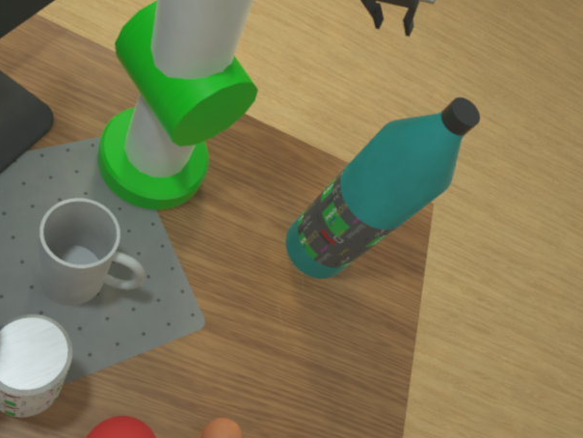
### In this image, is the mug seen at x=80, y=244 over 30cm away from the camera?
yes

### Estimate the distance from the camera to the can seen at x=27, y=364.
47.5cm

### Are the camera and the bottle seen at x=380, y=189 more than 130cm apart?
no

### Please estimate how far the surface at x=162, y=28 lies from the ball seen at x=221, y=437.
38.7cm

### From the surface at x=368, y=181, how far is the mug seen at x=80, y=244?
31.8cm

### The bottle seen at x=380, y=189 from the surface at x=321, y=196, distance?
11.6cm

